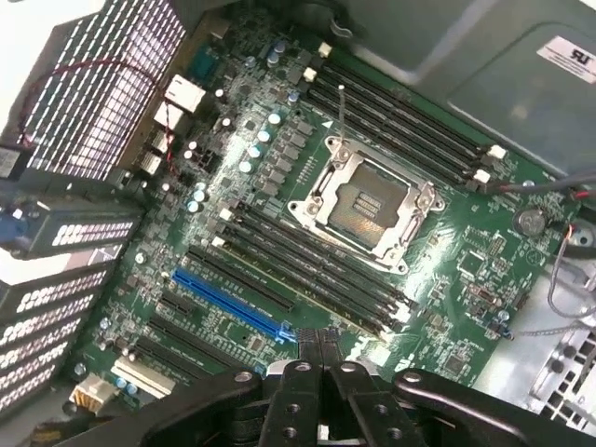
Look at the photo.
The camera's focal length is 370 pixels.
**How much distance separates the camera from the motherboard at 279,233?
[A] 39.8 centimetres
[B] 19.7 centimetres
[C] 13.8 centimetres
[D] 28.0 centimetres**
D

**From this vantage point, how far off is point 298,302?
[A] 28.3 centimetres
[B] 13.9 centimetres
[C] 6.8 centimetres
[D] 58.0 centimetres**
A

**At what distance from the camera does the open CPU socket at 364,204 appear?
[A] 6.2 centimetres
[B] 27.8 centimetres
[C] 10.2 centimetres
[D] 16.9 centimetres**
B

**Between point 568,144 and point 234,64, what's closest to the camera?
[A] point 568,144
[B] point 234,64**
A

**How far off is point 313,403 from whoever took this picture?
[A] 16.3 centimetres
[B] 8.5 centimetres**
B

**What's the depth of point 301,44 in this frame?
[A] 27.6 centimetres
[B] 16.4 centimetres**
A

**the camera and point 376,251 more than 64 centimetres apart?
[A] Yes
[B] No**
B

**how far is it the motherboard at 279,233 to point 298,302
[A] 14.9 centimetres
[B] 9.1 centimetres
[C] 3.4 centimetres
[D] 5.5 centimetres**
D

